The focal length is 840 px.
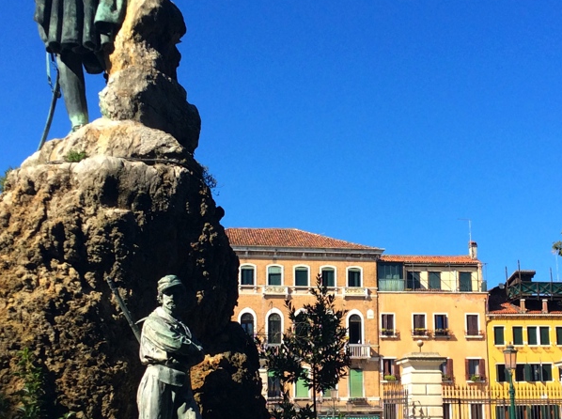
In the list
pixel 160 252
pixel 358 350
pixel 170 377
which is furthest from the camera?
pixel 358 350

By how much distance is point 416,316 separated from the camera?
4602 cm

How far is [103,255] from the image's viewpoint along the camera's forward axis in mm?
7541

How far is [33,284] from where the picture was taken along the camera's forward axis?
7245 millimetres

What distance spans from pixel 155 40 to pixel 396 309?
38149 millimetres

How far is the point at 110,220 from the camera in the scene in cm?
757

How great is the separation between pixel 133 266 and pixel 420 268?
4066 centimetres

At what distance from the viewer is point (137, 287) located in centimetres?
769

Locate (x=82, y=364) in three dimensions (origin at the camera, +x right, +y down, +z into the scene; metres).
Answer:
(-1.62, 1.27, 6.98)

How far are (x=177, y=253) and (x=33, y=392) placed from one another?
2192mm

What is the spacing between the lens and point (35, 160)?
28.7 feet

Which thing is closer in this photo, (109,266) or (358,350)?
(109,266)

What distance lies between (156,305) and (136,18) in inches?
131

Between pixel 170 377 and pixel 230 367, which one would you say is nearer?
pixel 170 377

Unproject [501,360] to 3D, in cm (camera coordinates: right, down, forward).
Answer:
(1229, 842, 4615)

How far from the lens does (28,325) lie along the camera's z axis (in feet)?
22.8

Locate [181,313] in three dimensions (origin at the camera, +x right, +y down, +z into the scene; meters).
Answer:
(-0.91, 0.96, 7.85)

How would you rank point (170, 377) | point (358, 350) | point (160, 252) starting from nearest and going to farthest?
point (170, 377)
point (160, 252)
point (358, 350)

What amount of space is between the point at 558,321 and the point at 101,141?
42340 mm

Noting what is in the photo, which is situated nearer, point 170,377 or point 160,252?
point 170,377

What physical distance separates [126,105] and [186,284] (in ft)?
6.62

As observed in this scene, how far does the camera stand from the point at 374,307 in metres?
45.7

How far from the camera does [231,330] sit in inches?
344
